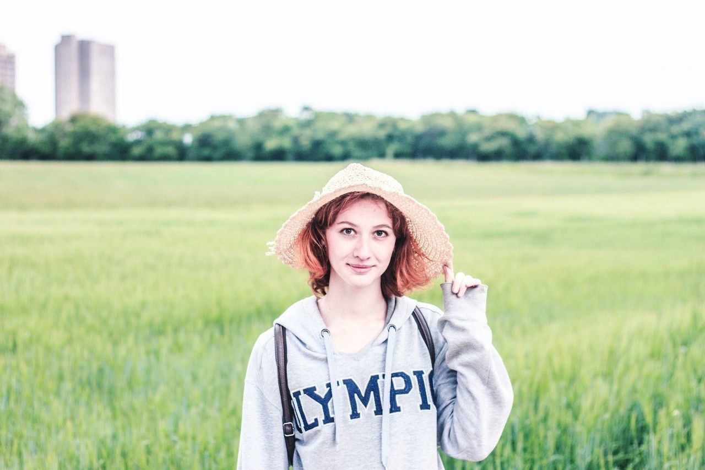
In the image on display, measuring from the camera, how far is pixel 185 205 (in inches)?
898

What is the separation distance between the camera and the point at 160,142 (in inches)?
2235

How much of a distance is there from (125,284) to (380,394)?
6.38m

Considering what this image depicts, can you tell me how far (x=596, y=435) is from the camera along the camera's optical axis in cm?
331

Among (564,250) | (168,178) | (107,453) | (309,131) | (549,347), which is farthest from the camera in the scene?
(309,131)

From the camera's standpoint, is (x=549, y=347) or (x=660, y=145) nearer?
(x=549, y=347)

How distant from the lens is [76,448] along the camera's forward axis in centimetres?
326

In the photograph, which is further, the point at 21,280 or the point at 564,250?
the point at 564,250

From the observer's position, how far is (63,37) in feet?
230

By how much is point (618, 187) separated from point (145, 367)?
3964 cm

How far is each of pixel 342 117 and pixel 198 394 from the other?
54.0 metres

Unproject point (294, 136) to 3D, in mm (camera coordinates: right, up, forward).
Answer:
(-4824, 8217, 55719)

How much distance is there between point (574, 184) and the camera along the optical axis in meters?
42.0

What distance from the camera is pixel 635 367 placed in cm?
435

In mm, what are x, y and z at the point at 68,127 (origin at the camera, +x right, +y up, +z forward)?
(-22746, 8588, 53156)

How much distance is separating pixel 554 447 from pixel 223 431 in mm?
1671

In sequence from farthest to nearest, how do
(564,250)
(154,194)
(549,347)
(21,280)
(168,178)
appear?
(168,178), (154,194), (564,250), (21,280), (549,347)

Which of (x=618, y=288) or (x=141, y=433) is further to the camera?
(x=618, y=288)

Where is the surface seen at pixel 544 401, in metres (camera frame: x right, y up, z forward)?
(1.07, -0.93, 3.70)

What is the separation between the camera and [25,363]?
15.5 ft

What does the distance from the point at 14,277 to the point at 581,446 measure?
271 inches

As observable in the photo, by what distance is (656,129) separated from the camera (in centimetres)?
6406

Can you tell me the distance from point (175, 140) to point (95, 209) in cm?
3888
